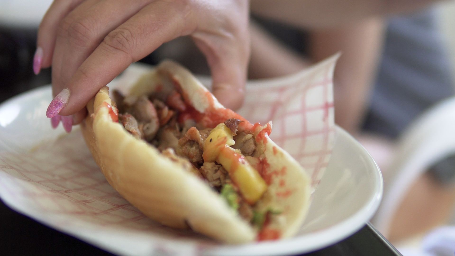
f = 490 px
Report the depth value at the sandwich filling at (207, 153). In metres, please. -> I'd estimate 0.236 metres.
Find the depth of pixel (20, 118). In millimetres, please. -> Somewhere near 305 millimetres.
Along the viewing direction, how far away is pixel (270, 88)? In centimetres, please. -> Somewhere near 33.5 centimetres.
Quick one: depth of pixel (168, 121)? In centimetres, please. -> Roughly 28.4 centimetres.
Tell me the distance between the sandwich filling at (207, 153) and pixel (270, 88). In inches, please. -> It's about 4.4 inches.
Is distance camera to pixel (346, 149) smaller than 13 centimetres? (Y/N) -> N.
